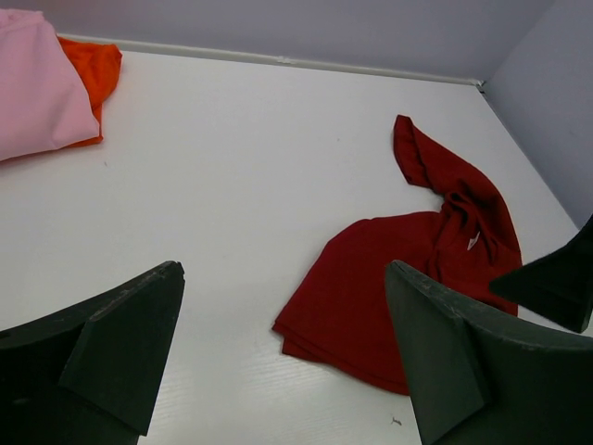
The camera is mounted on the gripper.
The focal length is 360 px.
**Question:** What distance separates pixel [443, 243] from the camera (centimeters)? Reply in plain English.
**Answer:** The distance between the lens and pixel [443, 243] is 54.9 cm.

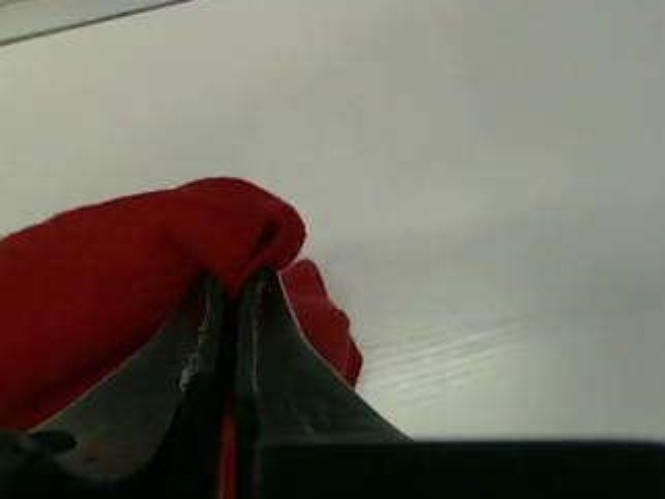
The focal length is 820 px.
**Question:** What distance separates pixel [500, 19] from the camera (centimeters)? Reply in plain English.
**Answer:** The distance between the lens and pixel [500, 19] is 44.3 cm.

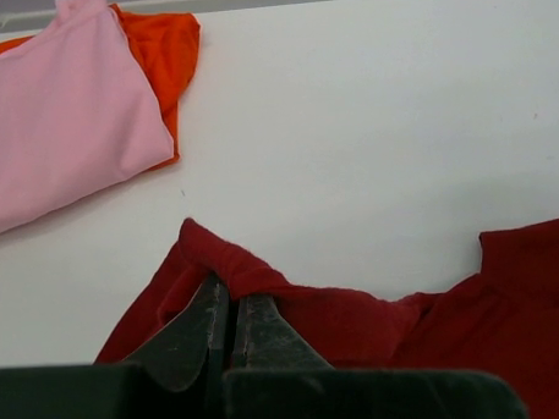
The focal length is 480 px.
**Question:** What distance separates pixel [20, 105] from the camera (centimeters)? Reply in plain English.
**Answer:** The distance between the lens and pixel [20, 105] is 44.1 cm.

